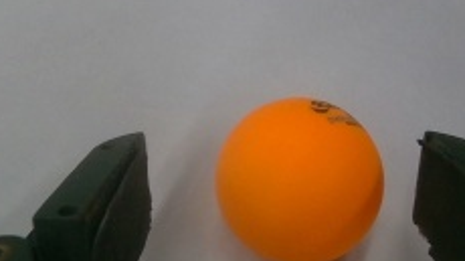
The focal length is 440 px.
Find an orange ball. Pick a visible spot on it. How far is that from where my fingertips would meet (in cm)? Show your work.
Where the fingertips would meet: pixel (276, 164), depth ≈ 11.4 cm
Orange ball: pixel (300, 183), depth ≈ 9.1 cm
Ahead = object depth - fingertip depth = 9.1 - 11.4 = -2.3 cm
Right of the fingertips ≈ 0.3 cm
Down from the fingertips ≈ 0.2 cm
Distance = √(ahead² + right² + down²) = √((-2.3)² + 0.3² + 0.2²) = 2.3 cm
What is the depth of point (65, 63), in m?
0.14
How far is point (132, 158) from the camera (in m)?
0.09
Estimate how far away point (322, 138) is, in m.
0.09
